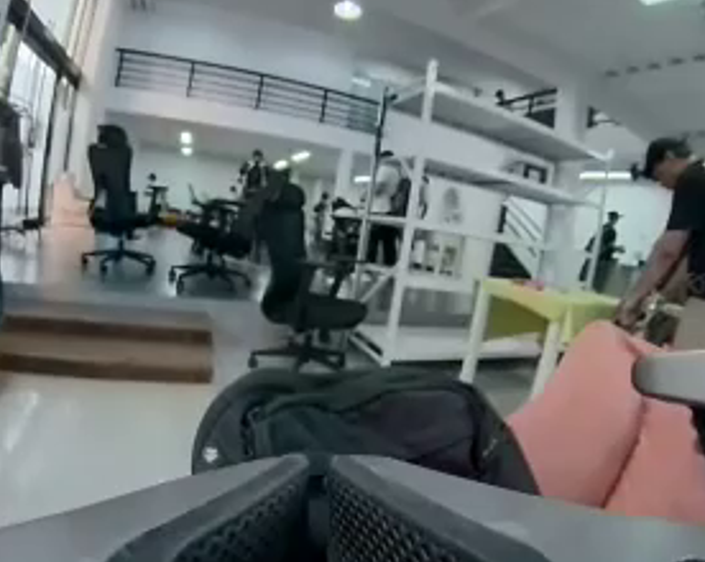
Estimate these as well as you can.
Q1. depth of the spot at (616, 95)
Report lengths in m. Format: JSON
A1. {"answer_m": 3.62}

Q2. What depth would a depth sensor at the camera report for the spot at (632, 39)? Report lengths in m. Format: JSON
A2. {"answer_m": 2.67}

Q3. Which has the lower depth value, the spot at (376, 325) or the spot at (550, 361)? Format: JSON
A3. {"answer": "spot at (550, 361)"}

